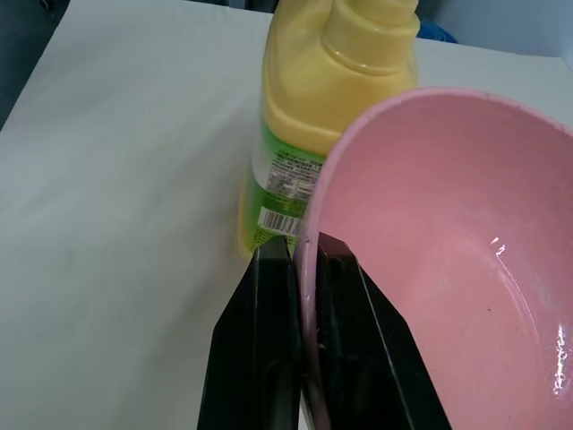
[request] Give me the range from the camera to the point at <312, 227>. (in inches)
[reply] 3.0
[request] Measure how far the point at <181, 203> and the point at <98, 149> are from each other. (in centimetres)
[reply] 8.0
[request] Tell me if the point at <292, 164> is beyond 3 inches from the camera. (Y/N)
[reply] Y
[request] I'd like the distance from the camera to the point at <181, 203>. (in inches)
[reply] 9.4
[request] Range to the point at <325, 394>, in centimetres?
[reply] 6.0
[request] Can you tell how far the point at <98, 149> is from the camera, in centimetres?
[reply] 25.8
